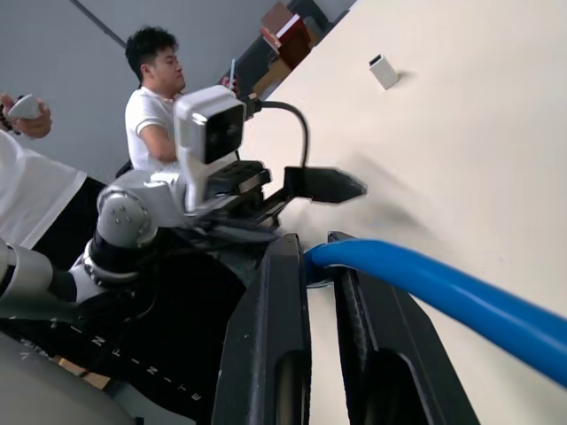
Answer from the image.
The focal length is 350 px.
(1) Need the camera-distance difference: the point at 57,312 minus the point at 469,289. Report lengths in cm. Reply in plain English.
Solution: By about 29.3 cm.
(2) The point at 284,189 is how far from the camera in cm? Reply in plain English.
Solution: It's about 29.4 cm away.
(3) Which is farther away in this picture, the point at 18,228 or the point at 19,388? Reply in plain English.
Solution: I think the point at 18,228.
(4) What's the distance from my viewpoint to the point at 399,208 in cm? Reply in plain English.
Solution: It's 28.2 cm away.
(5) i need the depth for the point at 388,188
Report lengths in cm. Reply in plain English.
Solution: Close to 30.4 cm.
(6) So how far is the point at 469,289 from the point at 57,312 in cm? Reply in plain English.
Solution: They're about 39.4 cm apart.
